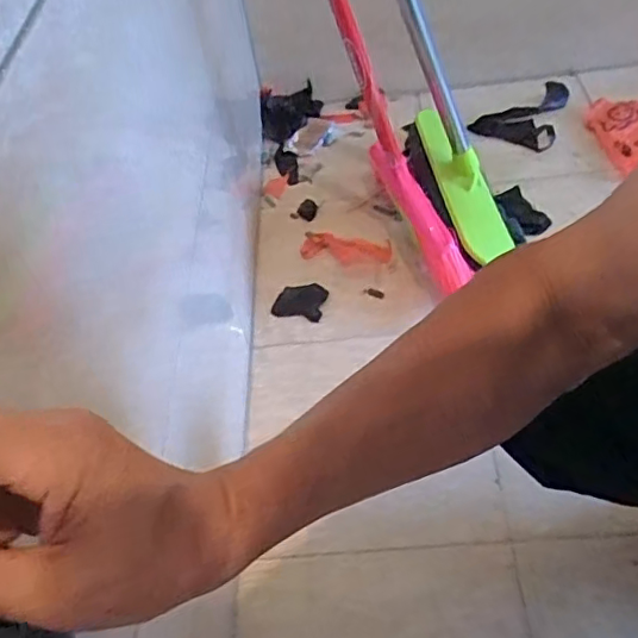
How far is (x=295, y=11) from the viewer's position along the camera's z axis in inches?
46.45

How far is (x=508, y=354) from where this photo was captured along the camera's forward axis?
33.1 cm

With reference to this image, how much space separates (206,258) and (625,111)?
0.69 meters

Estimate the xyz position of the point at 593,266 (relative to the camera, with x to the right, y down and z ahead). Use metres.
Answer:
(0.128, -0.025, 0.319)

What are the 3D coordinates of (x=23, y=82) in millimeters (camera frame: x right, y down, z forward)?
(-159, -127, 368)

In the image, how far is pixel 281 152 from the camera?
122.1cm

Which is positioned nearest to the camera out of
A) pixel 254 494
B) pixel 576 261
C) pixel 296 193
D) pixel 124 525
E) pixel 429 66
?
pixel 124 525

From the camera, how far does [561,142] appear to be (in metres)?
1.08

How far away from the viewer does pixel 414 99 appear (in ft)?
4.14

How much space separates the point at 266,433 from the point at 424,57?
52.7 cm

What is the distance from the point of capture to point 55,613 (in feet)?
0.74

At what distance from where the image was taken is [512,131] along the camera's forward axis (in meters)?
1.12

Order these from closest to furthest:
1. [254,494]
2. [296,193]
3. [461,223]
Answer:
1. [254,494]
2. [461,223]
3. [296,193]

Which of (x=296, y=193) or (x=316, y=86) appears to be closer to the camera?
(x=296, y=193)

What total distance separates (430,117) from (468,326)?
2.624ft

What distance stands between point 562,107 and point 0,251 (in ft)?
3.31

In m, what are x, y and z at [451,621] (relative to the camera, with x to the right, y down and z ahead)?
(0.133, 0.303, 0.683)

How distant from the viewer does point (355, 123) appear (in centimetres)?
123.4

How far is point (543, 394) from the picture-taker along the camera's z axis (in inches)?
13.84

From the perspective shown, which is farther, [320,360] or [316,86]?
[316,86]

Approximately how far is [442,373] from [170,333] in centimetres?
65.8

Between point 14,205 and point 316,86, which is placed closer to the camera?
point 14,205

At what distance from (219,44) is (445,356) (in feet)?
3.04
